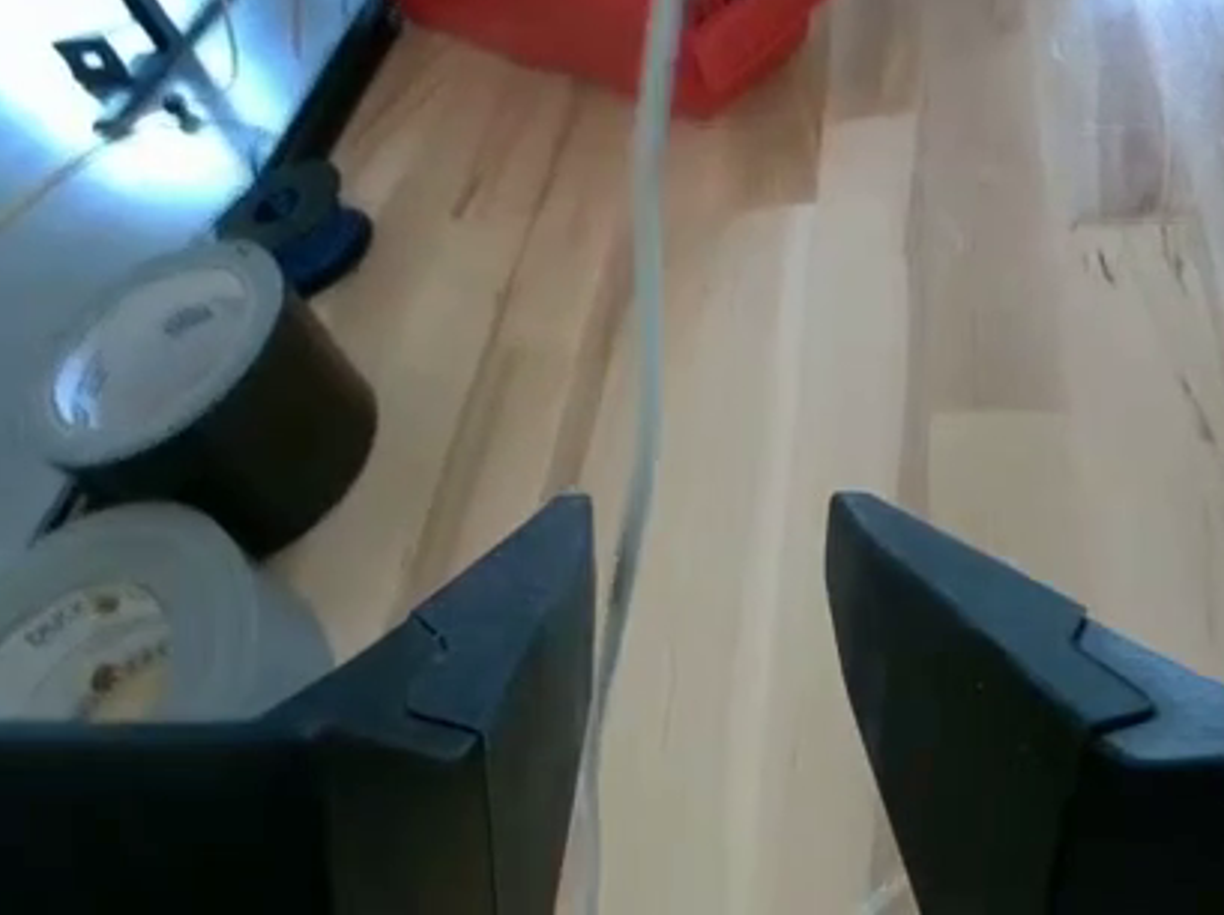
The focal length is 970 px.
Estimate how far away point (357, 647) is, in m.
0.337
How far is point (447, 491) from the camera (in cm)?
37.1
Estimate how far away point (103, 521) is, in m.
0.338
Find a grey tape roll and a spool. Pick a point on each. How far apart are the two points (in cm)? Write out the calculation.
Grey tape roll: pixel (115, 626), depth ~ 33.5 cm
Spool: pixel (202, 396), depth ~ 34.1 cm
Offset in the image plane ~ 8.5 cm
Depth offset = 34.1 - 33.5 = 0.6 cm
Total distance = sqrt(offset in the image plane**2 + depth offset**2) = sqrt(8.5**2 + 0.6**2) = 8.5 cm
